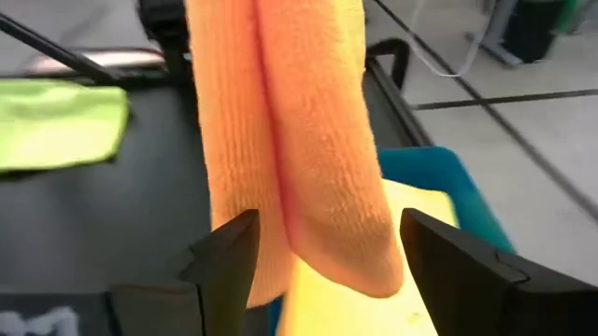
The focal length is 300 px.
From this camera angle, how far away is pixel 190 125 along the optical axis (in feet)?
1.551

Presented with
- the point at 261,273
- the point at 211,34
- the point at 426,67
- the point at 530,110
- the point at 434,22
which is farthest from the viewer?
the point at 434,22

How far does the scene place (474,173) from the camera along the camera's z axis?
1546 mm

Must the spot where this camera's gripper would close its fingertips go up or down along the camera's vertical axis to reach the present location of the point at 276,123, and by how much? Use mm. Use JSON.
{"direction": "up", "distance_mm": 35}

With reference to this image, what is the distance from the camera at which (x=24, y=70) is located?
60.7 centimetres

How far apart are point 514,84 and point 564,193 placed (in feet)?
3.428

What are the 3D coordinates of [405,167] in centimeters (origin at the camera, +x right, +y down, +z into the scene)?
(10.7, -0.4, 30.9)

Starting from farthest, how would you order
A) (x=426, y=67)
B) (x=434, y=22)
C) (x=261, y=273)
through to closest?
1. (x=434, y=22)
2. (x=426, y=67)
3. (x=261, y=273)

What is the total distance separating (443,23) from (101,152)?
3.407 metres

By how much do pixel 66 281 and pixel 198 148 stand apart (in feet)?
0.699

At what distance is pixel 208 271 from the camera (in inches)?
2.50

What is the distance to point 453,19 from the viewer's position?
10.018 feet

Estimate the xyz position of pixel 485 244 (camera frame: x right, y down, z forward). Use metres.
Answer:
(0.047, 0.019, 0.077)

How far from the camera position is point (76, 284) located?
287 mm

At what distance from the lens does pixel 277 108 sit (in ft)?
0.336

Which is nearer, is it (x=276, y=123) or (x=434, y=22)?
(x=276, y=123)

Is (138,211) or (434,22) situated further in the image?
(434,22)

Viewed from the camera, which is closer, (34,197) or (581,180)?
(34,197)

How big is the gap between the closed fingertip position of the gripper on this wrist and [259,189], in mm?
28

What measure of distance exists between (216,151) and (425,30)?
3.348 metres

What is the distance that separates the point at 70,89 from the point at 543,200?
5.878ft

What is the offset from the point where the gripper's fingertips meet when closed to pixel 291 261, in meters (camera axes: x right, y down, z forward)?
(-0.014, 0.020, 0.020)

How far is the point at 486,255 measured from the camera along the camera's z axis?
0.070m

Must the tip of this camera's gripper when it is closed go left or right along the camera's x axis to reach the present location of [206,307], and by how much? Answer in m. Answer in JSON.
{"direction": "left", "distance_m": 0.030}

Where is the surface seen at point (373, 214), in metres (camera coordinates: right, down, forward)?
(0.025, 0.014, 0.102)

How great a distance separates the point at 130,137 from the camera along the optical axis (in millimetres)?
456
